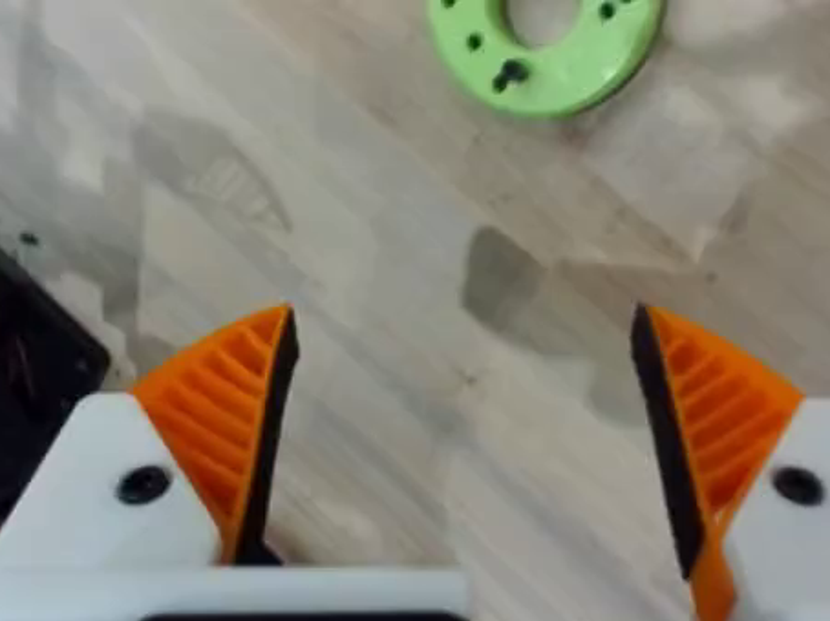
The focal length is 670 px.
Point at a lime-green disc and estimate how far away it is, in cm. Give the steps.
Position in the image: (547, 81)
Edges: (443, 58), (644, 58)
Span in pixels = 644 - 443 = 201 px
True span ≈ 8.2 cm
Distance from the camera = focal length * true span / span in pixels = 670 * 8.2 / 201 = 27.3 cm
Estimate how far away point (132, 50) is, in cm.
35.8
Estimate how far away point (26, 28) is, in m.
0.380
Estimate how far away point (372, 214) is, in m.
0.332
